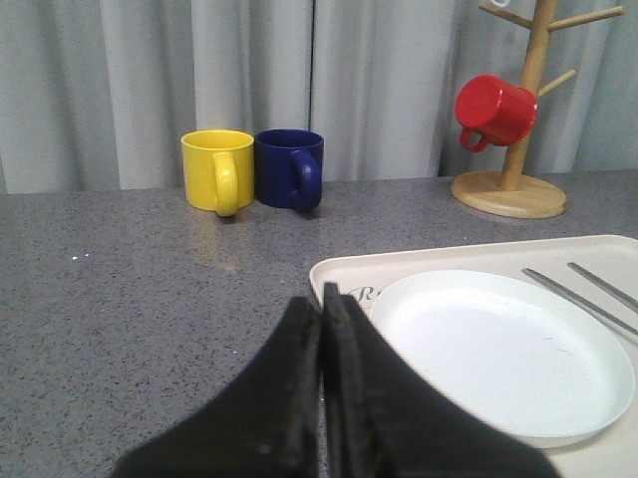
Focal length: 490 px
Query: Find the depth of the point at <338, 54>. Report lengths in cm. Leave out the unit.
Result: 64.2
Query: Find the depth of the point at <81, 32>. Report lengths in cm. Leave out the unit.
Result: 60.4
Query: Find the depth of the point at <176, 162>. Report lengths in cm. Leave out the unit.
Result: 67.2
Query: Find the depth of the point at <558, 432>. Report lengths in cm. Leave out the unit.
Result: 30.8
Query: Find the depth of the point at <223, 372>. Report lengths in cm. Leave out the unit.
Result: 34.6
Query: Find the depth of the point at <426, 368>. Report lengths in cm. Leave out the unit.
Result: 35.6
